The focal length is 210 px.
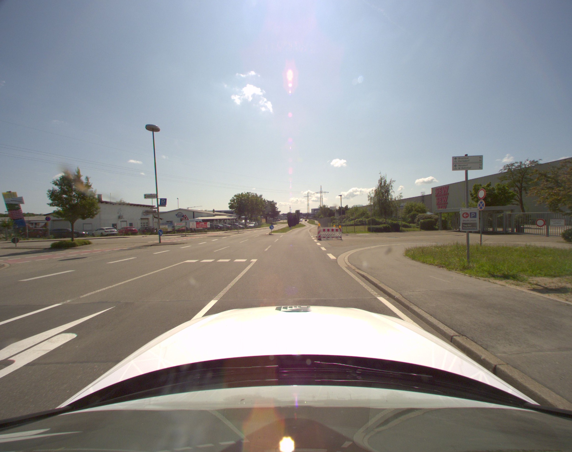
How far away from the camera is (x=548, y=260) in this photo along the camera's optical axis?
589 cm

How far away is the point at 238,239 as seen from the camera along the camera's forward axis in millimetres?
21731

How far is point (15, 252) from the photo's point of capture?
1735 centimetres

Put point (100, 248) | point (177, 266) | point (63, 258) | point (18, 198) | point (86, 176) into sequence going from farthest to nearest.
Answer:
point (18, 198) > point (86, 176) > point (100, 248) > point (63, 258) > point (177, 266)

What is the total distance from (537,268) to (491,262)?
0.92 meters

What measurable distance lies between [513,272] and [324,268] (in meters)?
4.87

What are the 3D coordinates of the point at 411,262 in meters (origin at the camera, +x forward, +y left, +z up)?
(7.49, -4.24, -1.32)

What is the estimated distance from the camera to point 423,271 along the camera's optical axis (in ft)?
20.1

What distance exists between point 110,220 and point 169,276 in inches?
1698

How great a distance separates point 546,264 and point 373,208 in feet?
95.4

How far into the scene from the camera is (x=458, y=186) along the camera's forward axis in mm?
66163

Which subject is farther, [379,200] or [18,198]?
[18,198]

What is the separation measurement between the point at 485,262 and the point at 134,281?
32.8 ft

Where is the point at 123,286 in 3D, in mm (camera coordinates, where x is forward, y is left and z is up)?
(5528, 4295, -1569)

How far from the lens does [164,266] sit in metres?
8.06

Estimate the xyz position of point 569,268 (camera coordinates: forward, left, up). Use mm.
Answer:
(5218, -6818, -1049)

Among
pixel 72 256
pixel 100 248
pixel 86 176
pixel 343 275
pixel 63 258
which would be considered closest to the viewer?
pixel 343 275

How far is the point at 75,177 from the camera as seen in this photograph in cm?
2026

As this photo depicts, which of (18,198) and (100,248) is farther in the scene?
(18,198)

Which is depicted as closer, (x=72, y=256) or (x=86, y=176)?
(x=72, y=256)

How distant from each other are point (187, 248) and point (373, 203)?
1057 inches

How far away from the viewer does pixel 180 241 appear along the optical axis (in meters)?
21.3

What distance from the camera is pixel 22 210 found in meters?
35.8
